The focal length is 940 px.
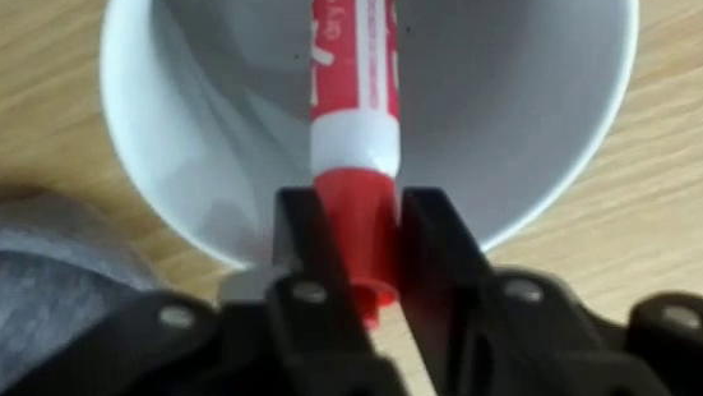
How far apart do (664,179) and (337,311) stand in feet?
0.654

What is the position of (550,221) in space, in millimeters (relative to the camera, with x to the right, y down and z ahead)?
(60, 7, 304)

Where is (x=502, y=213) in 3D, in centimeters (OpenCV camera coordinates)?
(2.9, 0.3, 19.2)

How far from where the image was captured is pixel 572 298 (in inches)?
5.34

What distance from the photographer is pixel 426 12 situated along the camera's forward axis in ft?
0.775

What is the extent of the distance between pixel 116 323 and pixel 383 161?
6.7 cm

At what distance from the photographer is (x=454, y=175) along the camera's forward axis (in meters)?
0.205

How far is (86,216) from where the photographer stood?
0.243 meters

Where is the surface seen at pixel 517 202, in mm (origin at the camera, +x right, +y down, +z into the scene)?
(31, 1, 192)

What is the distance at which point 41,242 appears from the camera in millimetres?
226

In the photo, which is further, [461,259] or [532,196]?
[532,196]

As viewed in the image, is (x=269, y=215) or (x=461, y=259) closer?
(x=461, y=259)

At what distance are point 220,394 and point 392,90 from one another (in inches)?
2.93

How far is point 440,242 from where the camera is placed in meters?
0.150

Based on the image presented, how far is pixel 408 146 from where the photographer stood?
21.8cm

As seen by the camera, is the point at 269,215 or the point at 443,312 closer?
the point at 443,312

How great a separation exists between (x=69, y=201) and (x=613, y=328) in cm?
16.0

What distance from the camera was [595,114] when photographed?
18.6 centimetres

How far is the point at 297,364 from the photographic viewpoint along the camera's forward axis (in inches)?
4.18

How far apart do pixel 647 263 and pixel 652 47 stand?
77 mm

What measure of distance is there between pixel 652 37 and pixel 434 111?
84mm
